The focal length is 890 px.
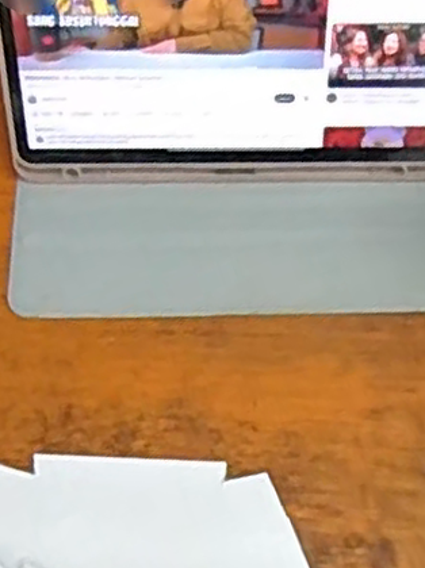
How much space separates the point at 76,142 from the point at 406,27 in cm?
21.4

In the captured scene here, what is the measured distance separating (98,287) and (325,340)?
0.465 feet

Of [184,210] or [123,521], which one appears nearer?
[123,521]

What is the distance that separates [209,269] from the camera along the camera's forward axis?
21.54 inches

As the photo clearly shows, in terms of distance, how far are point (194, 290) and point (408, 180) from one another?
0.16 meters

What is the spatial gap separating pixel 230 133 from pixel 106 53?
9.1 cm

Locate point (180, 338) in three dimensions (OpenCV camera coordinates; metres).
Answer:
(-0.019, 0.033, 0.538)

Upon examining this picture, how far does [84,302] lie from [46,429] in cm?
8.0

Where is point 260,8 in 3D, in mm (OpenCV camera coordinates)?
(28, -160, 520)

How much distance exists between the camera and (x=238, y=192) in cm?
55.7

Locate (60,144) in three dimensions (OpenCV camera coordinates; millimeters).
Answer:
(-96, -89, 568)

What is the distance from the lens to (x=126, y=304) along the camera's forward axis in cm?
54.0

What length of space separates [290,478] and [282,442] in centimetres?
2.1

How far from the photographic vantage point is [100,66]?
540 millimetres

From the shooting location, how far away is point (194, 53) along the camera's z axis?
0.54 meters

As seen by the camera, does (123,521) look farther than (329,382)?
No

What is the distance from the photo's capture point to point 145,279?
54.3cm

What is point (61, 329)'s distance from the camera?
0.54m

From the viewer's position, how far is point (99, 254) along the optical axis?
54.5 centimetres

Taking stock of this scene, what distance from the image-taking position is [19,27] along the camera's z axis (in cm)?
52.4
